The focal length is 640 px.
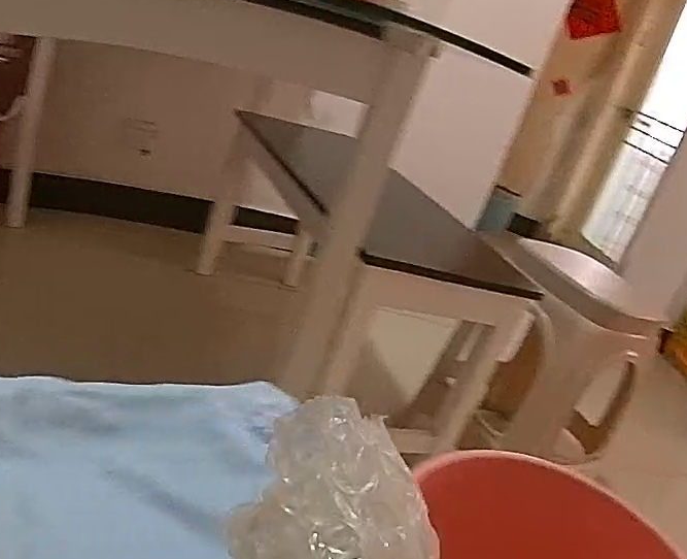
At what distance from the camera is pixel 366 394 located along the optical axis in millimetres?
1412

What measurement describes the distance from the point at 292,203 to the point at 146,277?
626 millimetres

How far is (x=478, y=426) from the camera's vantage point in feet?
3.771

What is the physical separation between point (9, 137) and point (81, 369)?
2.781 ft

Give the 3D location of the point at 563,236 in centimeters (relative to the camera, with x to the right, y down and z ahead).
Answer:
(122.4, -28.0, 342.6)

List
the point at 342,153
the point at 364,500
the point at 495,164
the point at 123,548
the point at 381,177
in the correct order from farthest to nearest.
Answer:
1. the point at 495,164
2. the point at 342,153
3. the point at 381,177
4. the point at 123,548
5. the point at 364,500

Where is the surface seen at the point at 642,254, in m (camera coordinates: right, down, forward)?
(1.340, -0.171, 2.664)

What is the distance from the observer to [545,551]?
0.367m

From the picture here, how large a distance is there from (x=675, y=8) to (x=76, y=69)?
2992mm

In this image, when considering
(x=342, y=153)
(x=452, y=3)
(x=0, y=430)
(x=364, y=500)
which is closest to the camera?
(x=364, y=500)

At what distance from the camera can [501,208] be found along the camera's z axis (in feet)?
10.762

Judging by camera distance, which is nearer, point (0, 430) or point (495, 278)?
point (0, 430)

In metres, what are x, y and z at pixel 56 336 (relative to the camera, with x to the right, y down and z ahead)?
(-0.604, 0.096, 1.241)

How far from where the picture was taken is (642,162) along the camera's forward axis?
306.3 cm

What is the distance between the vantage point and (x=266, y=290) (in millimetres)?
1727

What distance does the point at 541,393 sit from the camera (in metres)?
1.064

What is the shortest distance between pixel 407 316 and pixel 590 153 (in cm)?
201.5

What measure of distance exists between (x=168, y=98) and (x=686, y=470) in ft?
6.221

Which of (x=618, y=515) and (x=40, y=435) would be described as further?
(x=618, y=515)

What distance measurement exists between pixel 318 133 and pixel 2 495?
4.619ft

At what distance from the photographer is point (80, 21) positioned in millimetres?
580

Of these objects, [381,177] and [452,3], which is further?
[452,3]

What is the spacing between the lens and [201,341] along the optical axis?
139.8 cm
